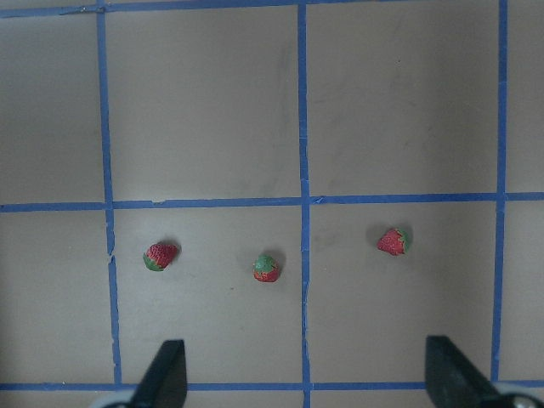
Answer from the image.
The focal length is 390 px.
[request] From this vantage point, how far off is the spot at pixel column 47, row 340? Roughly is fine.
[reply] Approximately 51 centimetres.
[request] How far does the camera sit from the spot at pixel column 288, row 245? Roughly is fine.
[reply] 49 centimetres, roughly.
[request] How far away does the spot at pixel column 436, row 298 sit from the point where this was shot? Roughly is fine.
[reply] It's roughly 49 centimetres from the lens.
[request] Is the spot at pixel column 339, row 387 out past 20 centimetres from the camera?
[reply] yes
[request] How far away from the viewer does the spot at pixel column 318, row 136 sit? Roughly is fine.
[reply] About 48 centimetres.
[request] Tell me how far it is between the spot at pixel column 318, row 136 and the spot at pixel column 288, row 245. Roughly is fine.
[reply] Just about 14 centimetres.
